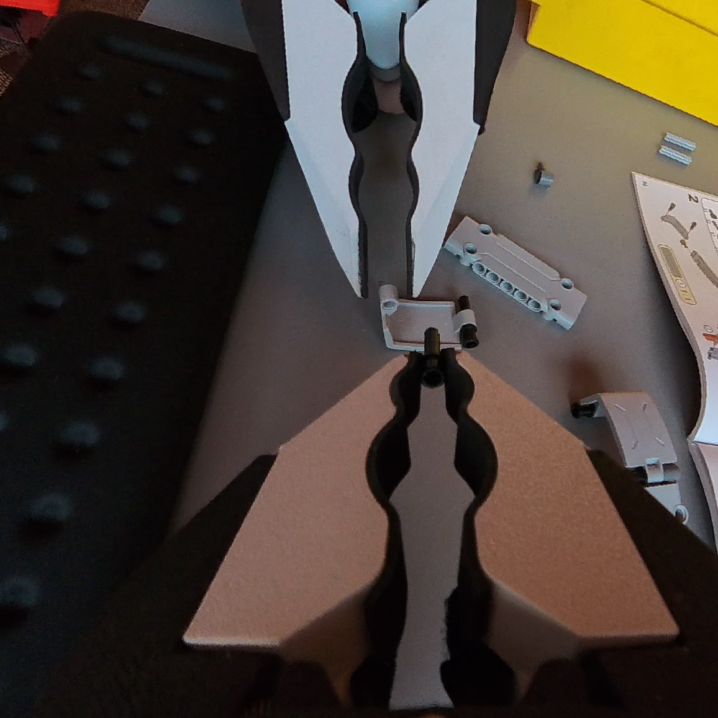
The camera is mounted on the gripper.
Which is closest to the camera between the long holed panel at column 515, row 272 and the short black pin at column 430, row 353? the short black pin
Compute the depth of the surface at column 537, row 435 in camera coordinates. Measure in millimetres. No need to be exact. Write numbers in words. ninety-four millimetres
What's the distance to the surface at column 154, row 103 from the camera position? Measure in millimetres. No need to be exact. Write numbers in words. two hundred twenty-nine millimetres
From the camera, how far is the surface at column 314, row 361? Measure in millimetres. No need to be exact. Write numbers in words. two hundred six millimetres
